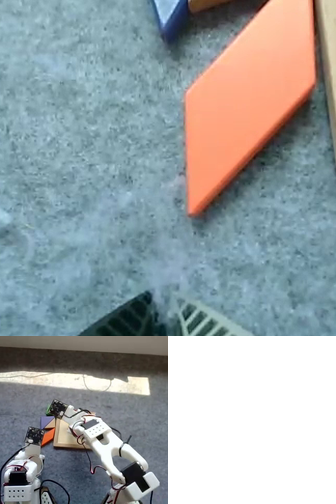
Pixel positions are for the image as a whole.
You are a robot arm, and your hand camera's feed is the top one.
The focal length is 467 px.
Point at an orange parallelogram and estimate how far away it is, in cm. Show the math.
Pixel: (251, 97)
Edges: (211, 63), (281, 125)
Apparent span = sqrt((281 - 211)**2 + (125 - 63)**2) = 94 px
Actual span ~ 2.6 cm
Depth = focal length * actual span / apparent span = 467 * 2.6 / 94 = 12.9 cm
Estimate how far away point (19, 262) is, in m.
0.142
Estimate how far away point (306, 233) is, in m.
0.131
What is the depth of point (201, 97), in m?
0.128
